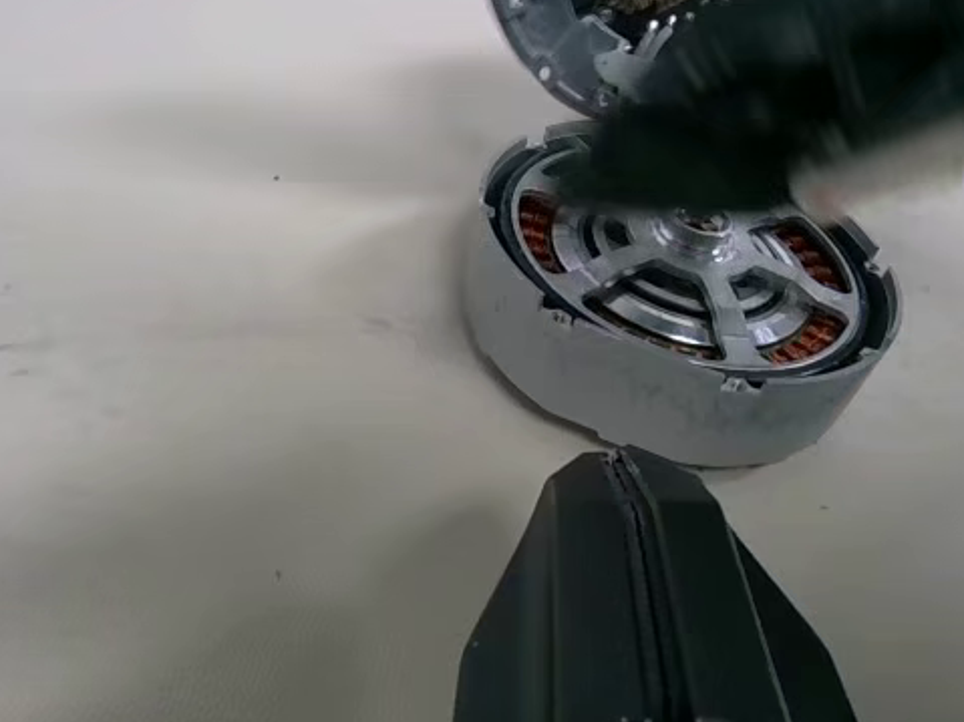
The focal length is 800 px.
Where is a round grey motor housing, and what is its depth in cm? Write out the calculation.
Pixel: (707, 342)
Edges: (484, 239), (863, 383)
Apparent size = √((863 − 484)² + (383 − 239)²) = 405 px
Real size ≈ 7.5 cm
Depth = focal length × real size ÷ apparent size = 800 × 7.5 ÷ 405 = 14.8 cm
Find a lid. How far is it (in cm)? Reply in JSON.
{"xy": [590, 1], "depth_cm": 13.8}
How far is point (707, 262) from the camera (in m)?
0.152
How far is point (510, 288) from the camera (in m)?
0.142
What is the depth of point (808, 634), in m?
0.070
